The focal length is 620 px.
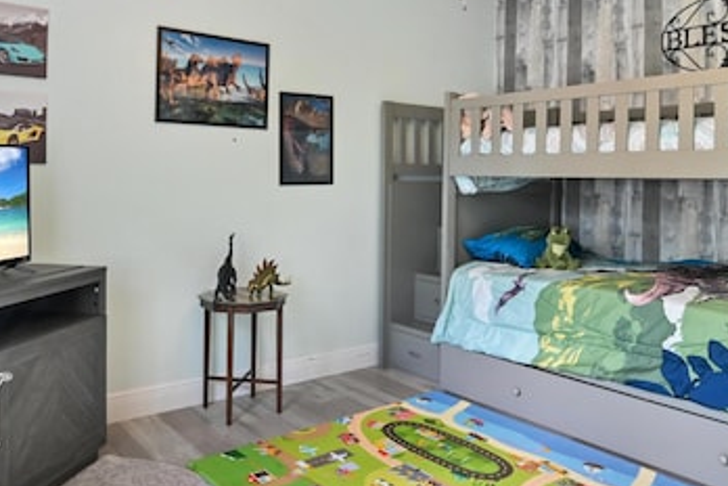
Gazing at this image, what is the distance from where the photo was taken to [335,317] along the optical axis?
3863 mm

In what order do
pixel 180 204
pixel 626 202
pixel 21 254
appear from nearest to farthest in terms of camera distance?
pixel 21 254 < pixel 180 204 < pixel 626 202

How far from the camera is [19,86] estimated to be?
263 centimetres

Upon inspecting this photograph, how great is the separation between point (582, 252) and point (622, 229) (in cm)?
36

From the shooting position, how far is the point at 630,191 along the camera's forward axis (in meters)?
3.87

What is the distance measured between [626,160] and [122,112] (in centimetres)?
235

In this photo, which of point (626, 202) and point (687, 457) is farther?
point (626, 202)

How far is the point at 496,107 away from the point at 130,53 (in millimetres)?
1903

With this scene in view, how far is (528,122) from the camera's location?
3.27 m

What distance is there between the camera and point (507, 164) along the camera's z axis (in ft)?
10.7

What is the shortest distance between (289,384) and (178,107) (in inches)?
65.2

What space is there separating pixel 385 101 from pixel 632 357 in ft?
6.88

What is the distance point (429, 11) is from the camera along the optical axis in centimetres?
412

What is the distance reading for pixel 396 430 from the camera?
3.02 m

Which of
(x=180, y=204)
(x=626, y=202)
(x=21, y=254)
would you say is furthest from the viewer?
(x=626, y=202)

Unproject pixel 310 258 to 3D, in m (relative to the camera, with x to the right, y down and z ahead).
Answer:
(-0.32, 0.08, 3.71)

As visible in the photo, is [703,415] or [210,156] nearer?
[703,415]

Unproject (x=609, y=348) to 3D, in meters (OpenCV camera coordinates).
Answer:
(1.06, 0.44, 2.77)

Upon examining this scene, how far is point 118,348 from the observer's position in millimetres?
3041

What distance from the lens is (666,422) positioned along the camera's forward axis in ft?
8.67

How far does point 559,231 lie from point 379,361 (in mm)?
1389

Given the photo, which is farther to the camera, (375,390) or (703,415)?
(375,390)

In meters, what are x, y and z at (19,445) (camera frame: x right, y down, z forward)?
(-1.18, 0.68, 2.18)
